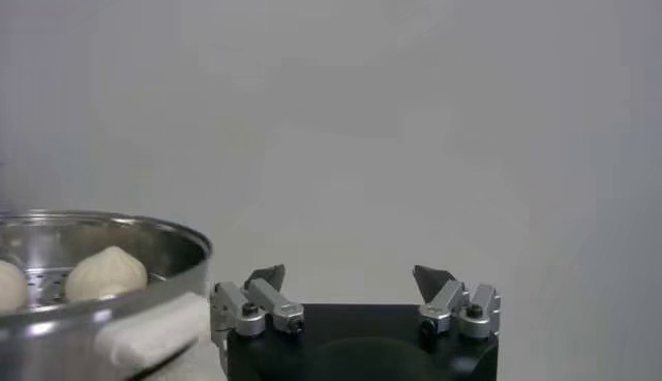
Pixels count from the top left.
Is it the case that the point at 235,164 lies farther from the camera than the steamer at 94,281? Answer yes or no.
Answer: Yes
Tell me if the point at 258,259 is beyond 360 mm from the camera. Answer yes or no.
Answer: Yes
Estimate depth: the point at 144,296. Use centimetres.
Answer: ~24.5 cm
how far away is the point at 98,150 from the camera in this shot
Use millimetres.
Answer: ~756 mm
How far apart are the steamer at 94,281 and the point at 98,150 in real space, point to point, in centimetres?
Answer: ~52.7 cm
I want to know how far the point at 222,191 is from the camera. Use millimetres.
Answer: ~638 mm
